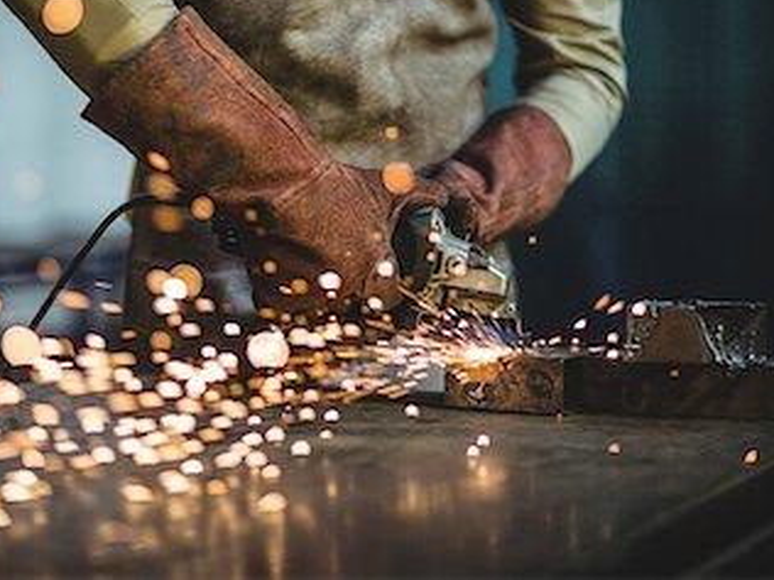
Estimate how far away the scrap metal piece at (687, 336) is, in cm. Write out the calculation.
Edges: (624, 329), (765, 332)
Real span: about 16.2 cm
Span in pixels = sqrt((765 - 624)^2 + (332 - 329)^2) = 141 px
Focal length: about 1940 px
Depth = focal length * real span / span in pixels = 1940 * 16.2 / 141 = 222.9 cm
